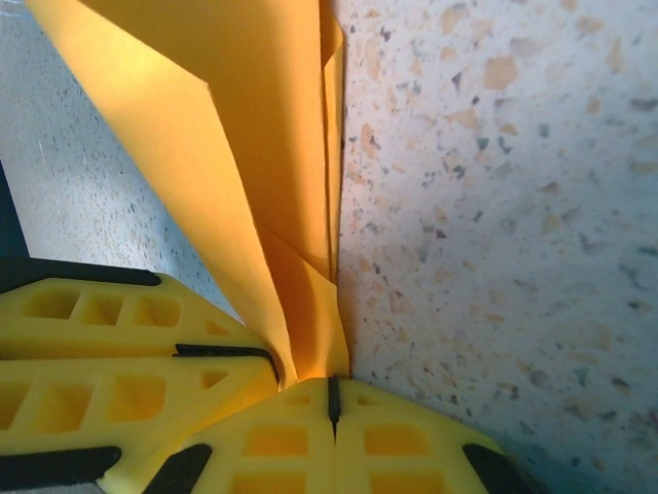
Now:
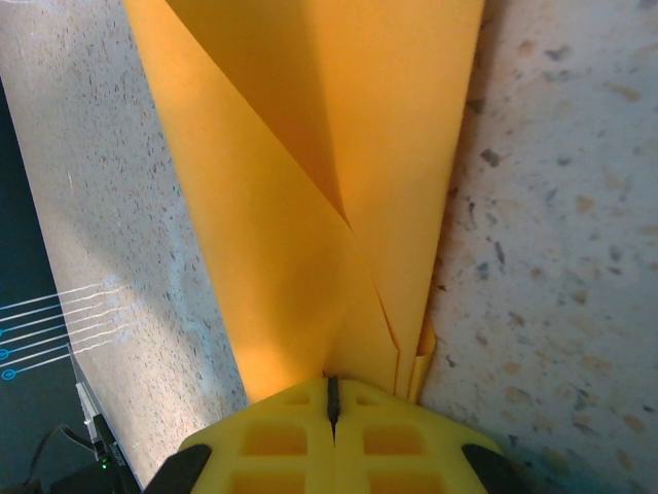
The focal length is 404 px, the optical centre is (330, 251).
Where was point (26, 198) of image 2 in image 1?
[7, 204]
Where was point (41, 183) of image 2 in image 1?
[19, 178]
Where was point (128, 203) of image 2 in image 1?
[89, 126]
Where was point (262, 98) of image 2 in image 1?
out of view
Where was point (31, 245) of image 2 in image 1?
[14, 253]
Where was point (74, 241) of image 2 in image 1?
[51, 220]
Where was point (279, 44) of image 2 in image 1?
out of view
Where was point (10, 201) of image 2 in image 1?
out of view
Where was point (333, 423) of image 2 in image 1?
on the gripper
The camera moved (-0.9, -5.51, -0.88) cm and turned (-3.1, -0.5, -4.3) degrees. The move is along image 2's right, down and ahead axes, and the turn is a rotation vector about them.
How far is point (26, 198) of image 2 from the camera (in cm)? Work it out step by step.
Match in image 1: (7, 204)
Lens distortion: small
Corrected for the turn = (7, 204) rotated by (3.1, 0.5, 4.3) degrees = (15, 158)
Shift in y = 158 − 198 = -40 px
Pixels from centre = 158 − 251 = -93 px
Depth = (focal length × move down − pixels from centre × move ahead) ÷ shift = (404 × (-5.51) − (-93) × (-0.88)) ÷ (-40) = (-2226.04 − 81.84) ÷ (-40) = -2307.88 ÷ (-40) = 57.7 cm
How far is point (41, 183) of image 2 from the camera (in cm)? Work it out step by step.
Match in image 1: (19, 178)
Lens distortion: small
Corrected for the turn = (19, 178) rotated by (3.1, 0.5, 4.3) degrees = (28, 133)
Shift in y = 133 − 183 = -50 px
Pixels from centre = 133 − 251 = -118 px
Depth = (focal length × move down − pixels from centre × move ahead) ÷ shift = (404 × (-5.51) − (-118) × (-0.88)) ÷ (-50) = (-2226.04 − 103.84) ÷ (-50) = -2329.88 ÷ (-50) = 46.6 cm
